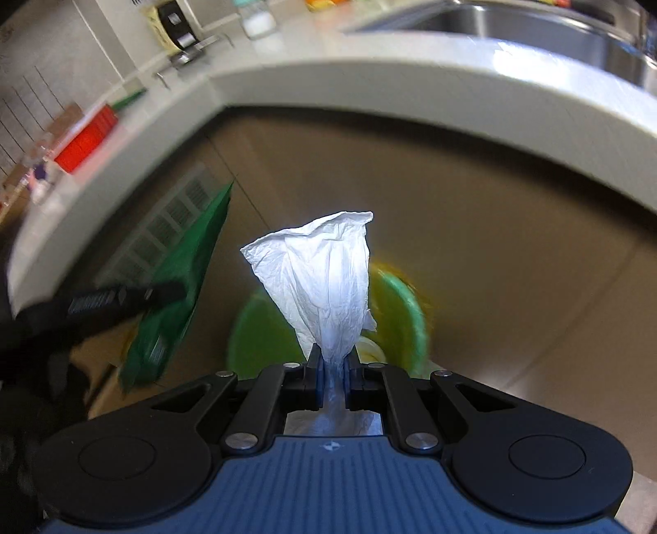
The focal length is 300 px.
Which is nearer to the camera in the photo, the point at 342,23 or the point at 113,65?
the point at 342,23

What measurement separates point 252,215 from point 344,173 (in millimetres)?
225

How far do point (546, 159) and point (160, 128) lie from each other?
40.3 cm

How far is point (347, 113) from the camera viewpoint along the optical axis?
271 millimetres

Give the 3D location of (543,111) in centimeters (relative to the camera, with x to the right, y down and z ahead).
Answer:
(12.7, -10.2, 13.1)

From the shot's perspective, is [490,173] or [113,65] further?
[113,65]

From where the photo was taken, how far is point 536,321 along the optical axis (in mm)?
312

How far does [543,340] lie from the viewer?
0.328m

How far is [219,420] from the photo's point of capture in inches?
2.74

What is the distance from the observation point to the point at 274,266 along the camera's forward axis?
0.127 metres

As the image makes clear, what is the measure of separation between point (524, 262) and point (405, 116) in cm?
18.0

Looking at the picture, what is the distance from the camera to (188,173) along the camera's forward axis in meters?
0.382

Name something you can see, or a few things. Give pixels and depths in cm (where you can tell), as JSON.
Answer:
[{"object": "red tray", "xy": [84, 143], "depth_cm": 34.1}, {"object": "white tissue", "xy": [325, 283]}]

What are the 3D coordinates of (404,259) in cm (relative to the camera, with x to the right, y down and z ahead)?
(10.4, -3.0, 43.0)

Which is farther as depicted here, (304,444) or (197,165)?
(197,165)

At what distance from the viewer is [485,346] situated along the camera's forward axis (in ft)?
1.506

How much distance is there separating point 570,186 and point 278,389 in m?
0.234

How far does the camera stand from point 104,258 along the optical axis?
332 mm
